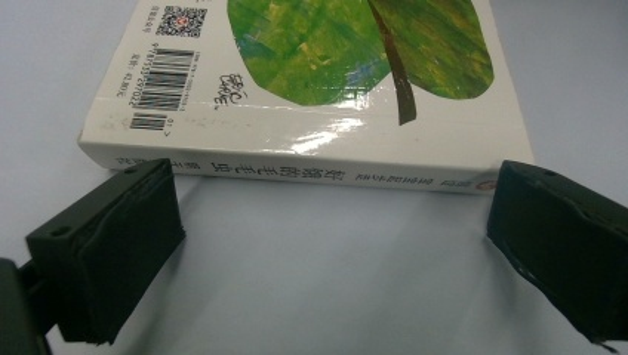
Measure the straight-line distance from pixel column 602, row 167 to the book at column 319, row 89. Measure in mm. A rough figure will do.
103
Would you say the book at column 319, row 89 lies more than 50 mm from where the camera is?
Yes.
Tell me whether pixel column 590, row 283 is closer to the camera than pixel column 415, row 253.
Yes.
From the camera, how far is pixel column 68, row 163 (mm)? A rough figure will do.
103
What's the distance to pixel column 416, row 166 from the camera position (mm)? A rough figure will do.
91
